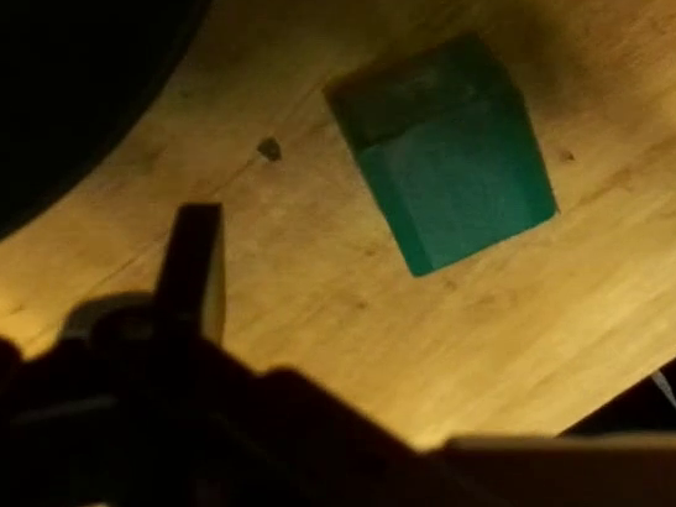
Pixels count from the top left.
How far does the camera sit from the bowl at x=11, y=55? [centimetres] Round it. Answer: 17 cm
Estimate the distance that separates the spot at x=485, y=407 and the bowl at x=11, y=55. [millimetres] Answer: 178 mm
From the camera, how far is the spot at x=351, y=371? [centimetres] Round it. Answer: 26 cm
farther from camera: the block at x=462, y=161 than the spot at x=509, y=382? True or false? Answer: false
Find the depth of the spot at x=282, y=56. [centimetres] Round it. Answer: 21 cm
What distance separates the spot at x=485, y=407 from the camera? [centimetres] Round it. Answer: 28 cm
